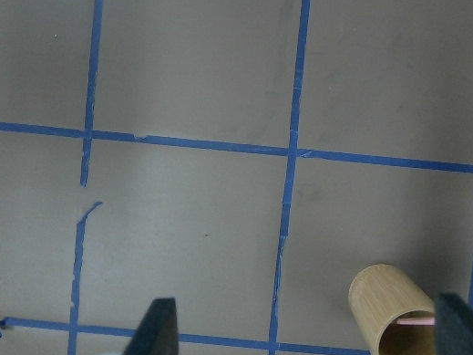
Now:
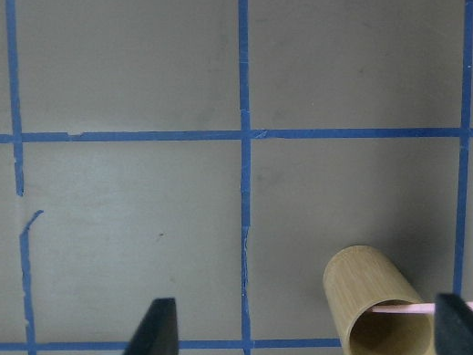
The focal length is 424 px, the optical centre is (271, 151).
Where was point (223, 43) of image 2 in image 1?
[282, 70]
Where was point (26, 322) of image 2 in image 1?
[72, 304]
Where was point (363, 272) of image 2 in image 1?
[391, 286]
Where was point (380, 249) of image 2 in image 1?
[403, 269]
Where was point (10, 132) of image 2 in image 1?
[82, 128]
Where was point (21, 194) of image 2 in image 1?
[84, 185]
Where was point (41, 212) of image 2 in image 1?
[100, 203]
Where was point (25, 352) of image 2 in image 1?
[67, 332]
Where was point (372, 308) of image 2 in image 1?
[397, 320]
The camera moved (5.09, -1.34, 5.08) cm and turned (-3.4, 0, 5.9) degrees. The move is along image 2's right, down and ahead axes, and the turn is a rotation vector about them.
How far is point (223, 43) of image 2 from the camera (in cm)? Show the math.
Same point in image 1: (282, 70)
Lens distortion: small
Corrected for the turn = (282, 70) rotated by (3.4, 0, -5.9) degrees = (272, 43)
Shift in x = 272 − 223 = 49 px
Pixels from centre = 272 − 271 = 1 px
Depth = (focal length × move right − pixels from centre × move ahead) / shift = (424 × 5.09 − 1 × 5.08) / 49 = (2158.16 − 5.08) / 49 = 2153.08 / 49 = 43.9 cm
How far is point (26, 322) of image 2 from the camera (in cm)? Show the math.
Same point in image 1: (72, 304)
Lens distortion: small
Corrected for the turn = (72, 304) rotated by (3.4, 0, -5.9) degrees = (91, 295)
Shift in x = 91 − 26 = 65 px
Pixels from centre = 91 − 271 = -180 px
Depth = (focal length × move right − pixels from centre × move ahead) / shift = (424 × 5.09 − (-180) × 5.08) / 65 = (2158.16 − (-914.4)) / 65 = 3072.56 / 65 = 47.3 cm
